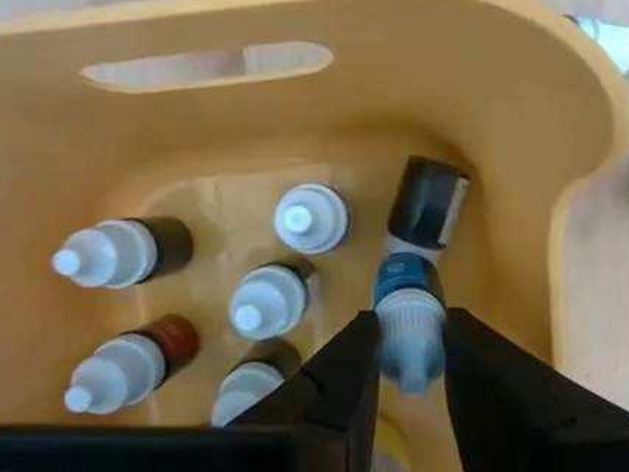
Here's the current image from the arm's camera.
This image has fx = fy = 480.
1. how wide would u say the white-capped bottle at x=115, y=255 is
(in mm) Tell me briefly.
Somewhere near 17 millimetres.
